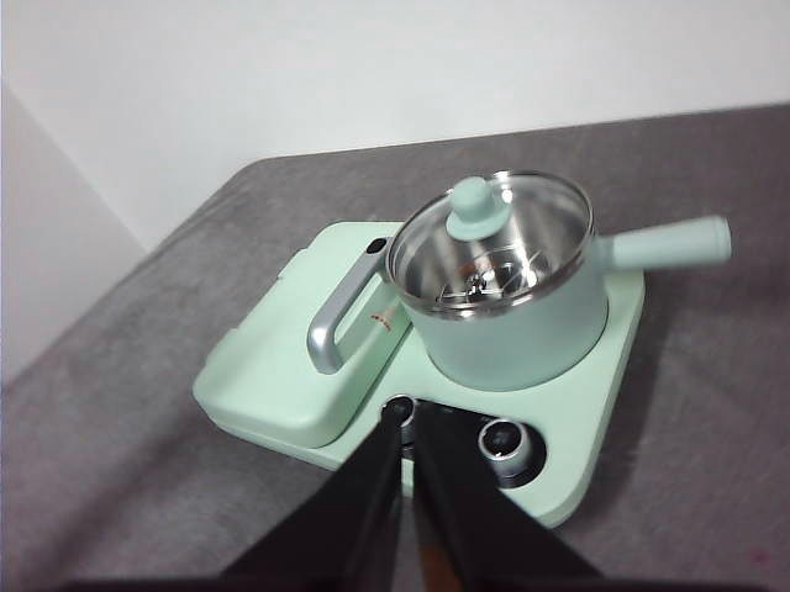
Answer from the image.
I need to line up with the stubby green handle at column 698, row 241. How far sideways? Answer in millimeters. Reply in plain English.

The lateral shift required before the jaws line up with the stubby green handle at column 698, row 241 is 196 millimeters right.

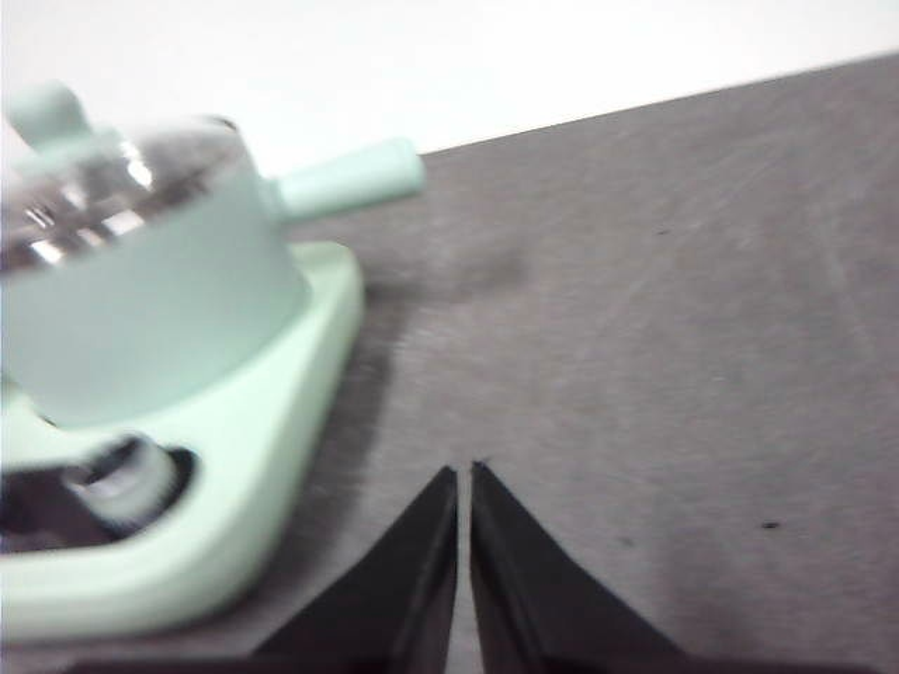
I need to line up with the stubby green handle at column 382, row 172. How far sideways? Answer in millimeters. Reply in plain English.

The lateral shift required before the jaws line up with the stubby green handle at column 382, row 172 is 41 millimeters left.

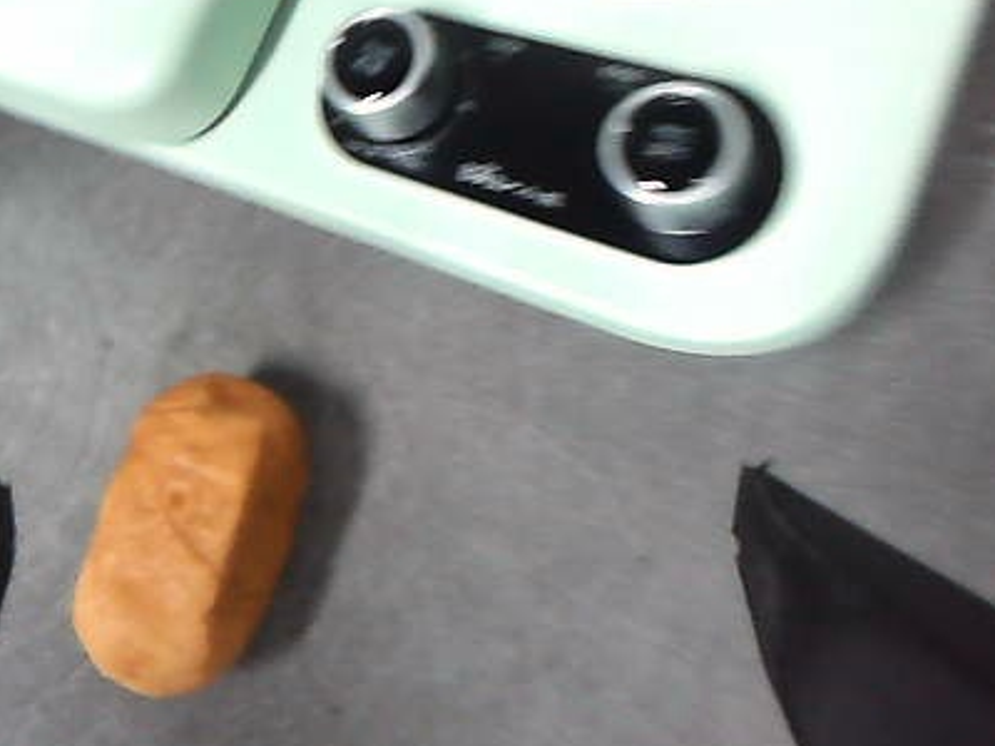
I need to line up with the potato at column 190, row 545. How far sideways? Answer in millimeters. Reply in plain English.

The lateral shift required before the jaws line up with the potato at column 190, row 545 is 52 millimeters left.

